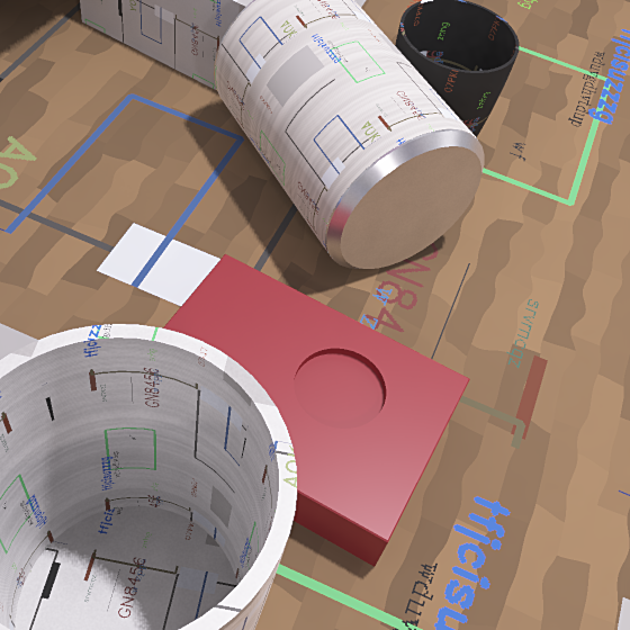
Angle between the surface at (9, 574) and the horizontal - 88 degrees
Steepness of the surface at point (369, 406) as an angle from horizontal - 0 degrees
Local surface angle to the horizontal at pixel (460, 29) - 87 degrees
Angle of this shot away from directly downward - 37 degrees
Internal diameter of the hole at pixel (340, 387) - 3.3cm
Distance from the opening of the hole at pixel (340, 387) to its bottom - 0.4cm
